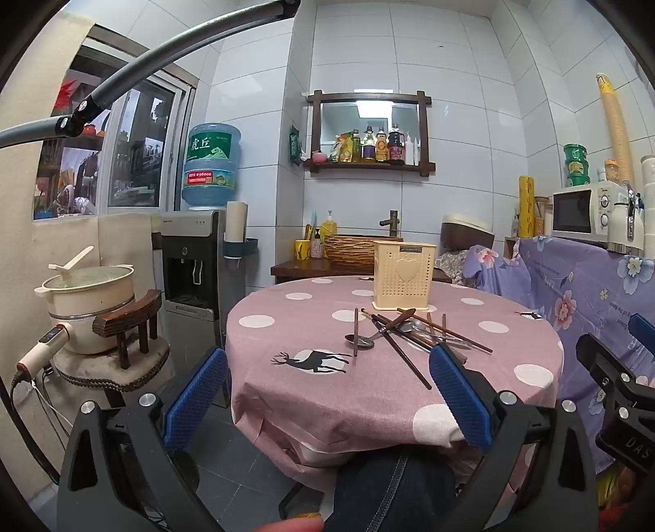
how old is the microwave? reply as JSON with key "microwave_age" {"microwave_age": "can't tell from the photo"}
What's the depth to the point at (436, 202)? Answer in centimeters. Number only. 134.6
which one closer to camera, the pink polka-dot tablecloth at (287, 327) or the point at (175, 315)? pink polka-dot tablecloth at (287, 327)
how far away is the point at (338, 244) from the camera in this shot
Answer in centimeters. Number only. 109.8
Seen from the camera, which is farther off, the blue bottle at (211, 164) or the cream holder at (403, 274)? blue bottle
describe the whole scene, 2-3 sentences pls A round table with a pink spotted cloth sits in a white-tiled room, with chopsticks, spoons and a cream perforated holder on it. A water dispenser and a cream pot on a stool are to the left, and a microwave sits on a purple floral cloth to the right. Black gripper parts with blue pads show along the lower part of the view.
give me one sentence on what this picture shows A wide-angle view of a tiled room with a round cloth-covered table holding utensils and a cream basket, with gripper parts in the foreground.
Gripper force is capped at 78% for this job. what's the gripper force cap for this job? The gripper force cap is 78%.
